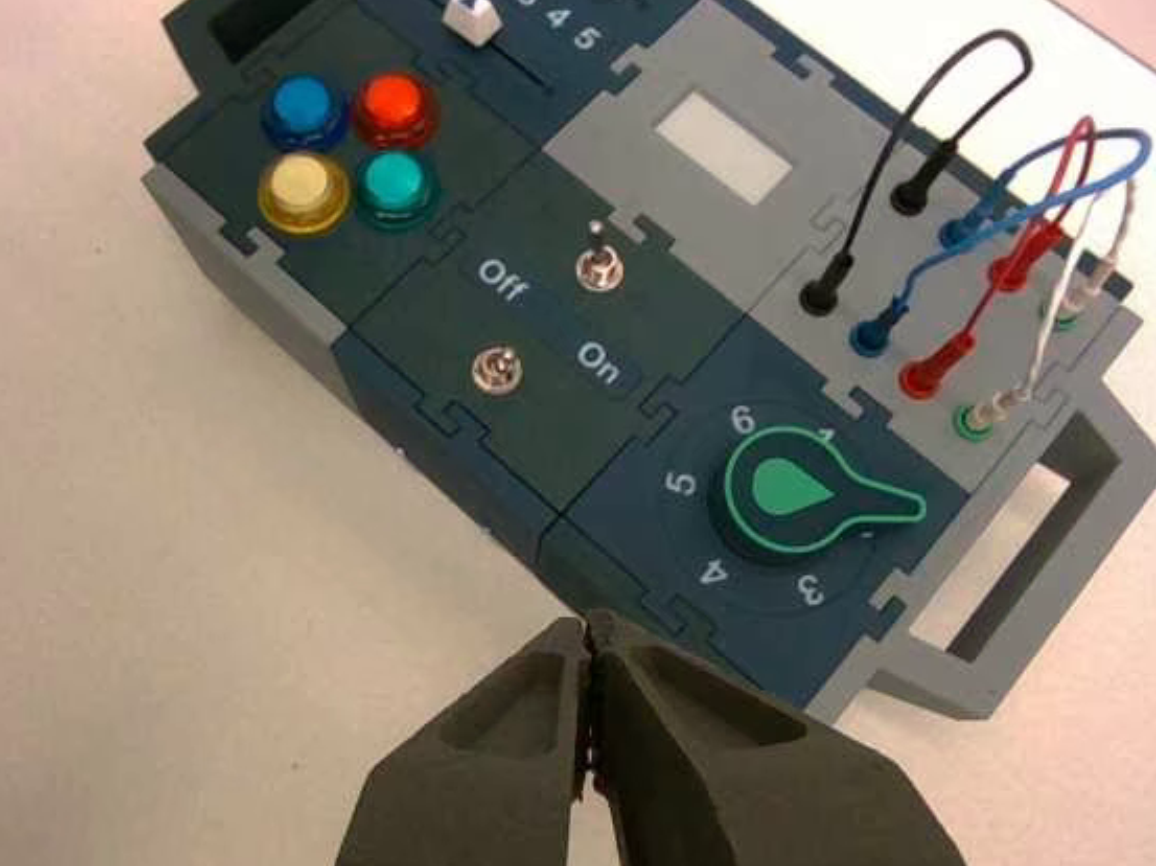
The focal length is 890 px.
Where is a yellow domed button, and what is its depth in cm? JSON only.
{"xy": [304, 187], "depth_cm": 31.7}
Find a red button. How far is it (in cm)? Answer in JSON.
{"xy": [396, 107], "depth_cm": 32.6}
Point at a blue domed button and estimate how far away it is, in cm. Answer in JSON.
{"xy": [304, 111], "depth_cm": 32.5}
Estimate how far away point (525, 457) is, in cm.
30.2
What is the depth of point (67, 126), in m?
0.431
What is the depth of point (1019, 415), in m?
0.309
